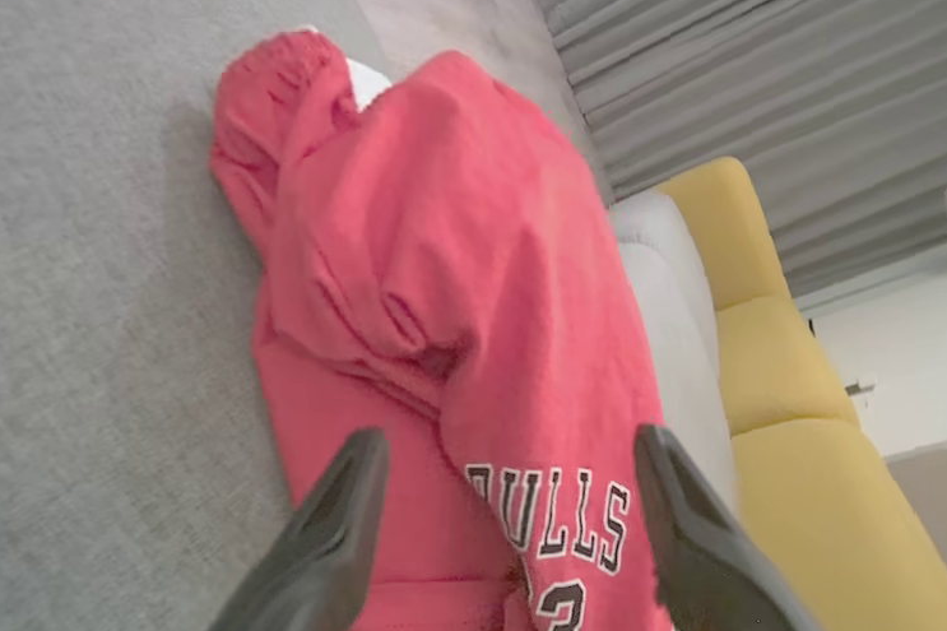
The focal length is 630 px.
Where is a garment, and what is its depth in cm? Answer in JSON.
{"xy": [456, 330], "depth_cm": 14.1}
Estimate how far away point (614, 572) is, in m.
0.176
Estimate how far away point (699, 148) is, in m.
3.322
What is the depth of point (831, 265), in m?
3.390
